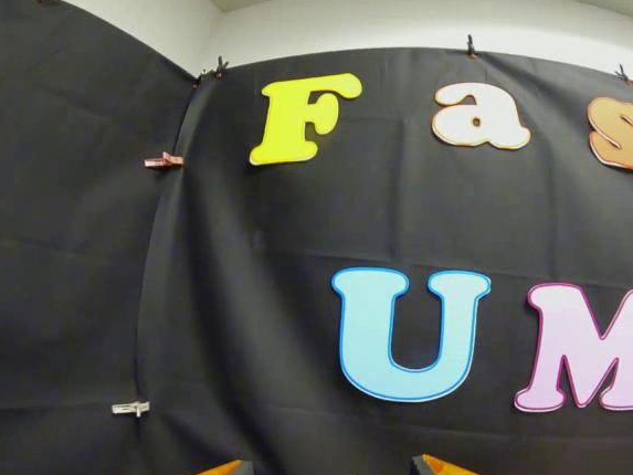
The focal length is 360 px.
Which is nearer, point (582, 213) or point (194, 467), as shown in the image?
point (582, 213)

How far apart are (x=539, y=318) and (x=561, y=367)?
127 millimetres

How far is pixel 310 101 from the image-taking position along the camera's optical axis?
38.03 inches

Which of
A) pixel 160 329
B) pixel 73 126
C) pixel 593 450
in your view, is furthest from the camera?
pixel 160 329

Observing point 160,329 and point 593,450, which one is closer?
point 593,450

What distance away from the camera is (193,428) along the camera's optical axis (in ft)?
2.355

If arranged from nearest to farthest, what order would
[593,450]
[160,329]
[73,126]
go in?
1. [593,450]
2. [73,126]
3. [160,329]

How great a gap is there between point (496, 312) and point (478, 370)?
0.140 meters

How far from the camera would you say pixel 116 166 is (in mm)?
796

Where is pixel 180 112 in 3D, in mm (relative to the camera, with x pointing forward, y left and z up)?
(1016, 431, 474)

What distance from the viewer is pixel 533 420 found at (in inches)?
20.32

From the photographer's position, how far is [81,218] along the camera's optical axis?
0.690m

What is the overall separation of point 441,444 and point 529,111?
3.045ft

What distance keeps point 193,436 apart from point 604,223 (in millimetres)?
1137

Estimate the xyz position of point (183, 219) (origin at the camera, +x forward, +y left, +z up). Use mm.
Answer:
(932, 365, 68)

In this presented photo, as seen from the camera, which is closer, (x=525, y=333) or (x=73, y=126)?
(x=525, y=333)

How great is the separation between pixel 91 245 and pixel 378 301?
2.218 feet

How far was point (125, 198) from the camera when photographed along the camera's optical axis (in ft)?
2.682

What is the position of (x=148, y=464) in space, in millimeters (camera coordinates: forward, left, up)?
(681, 474, -660)

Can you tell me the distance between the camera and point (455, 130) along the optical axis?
0.782 meters

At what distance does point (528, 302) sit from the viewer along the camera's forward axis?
611 millimetres

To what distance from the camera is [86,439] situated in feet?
1.838

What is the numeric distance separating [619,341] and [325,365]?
0.658 meters
